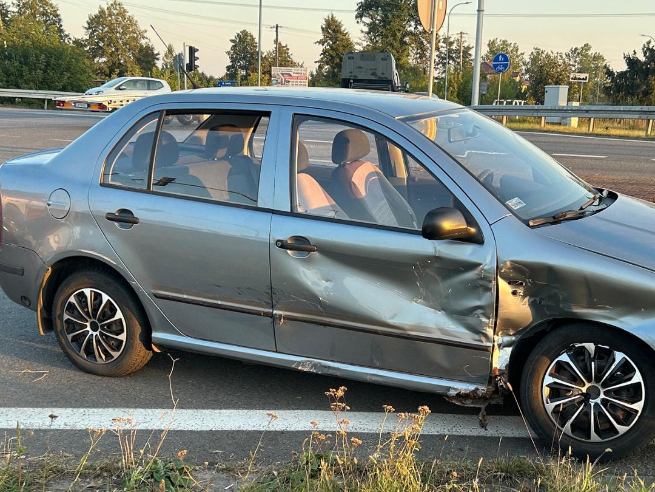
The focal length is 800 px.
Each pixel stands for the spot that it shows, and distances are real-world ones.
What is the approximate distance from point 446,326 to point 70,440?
1.79m

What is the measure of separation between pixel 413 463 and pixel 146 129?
241cm

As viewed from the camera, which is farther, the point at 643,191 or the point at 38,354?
the point at 643,191

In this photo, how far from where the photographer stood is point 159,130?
4.41 metres

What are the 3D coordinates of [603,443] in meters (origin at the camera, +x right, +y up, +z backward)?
(1.18, -0.84, -3.37)

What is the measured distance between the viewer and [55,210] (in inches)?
177

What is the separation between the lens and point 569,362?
3.33m

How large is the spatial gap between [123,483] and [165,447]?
22.2 inches

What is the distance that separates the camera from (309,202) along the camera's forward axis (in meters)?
3.92

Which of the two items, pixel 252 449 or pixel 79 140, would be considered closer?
pixel 252 449

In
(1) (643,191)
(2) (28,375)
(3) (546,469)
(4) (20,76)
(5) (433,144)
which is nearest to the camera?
(3) (546,469)

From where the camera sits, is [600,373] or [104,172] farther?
[104,172]

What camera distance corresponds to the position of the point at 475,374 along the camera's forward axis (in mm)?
3560

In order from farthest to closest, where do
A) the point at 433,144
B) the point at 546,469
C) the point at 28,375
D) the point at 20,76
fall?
the point at 20,76, the point at 28,375, the point at 433,144, the point at 546,469

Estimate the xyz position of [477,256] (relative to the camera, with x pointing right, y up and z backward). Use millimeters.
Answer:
(653, -46, -3458)

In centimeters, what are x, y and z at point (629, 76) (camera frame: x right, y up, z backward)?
(2194, 1229, -5736)

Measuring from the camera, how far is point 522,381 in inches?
137

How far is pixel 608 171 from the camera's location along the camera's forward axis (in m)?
13.3

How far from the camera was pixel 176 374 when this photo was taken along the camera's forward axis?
180 inches

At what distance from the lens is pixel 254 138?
13.7 feet

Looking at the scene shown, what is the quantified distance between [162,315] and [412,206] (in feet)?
4.86

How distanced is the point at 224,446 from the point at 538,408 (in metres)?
1.41

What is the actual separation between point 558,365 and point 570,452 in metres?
0.38
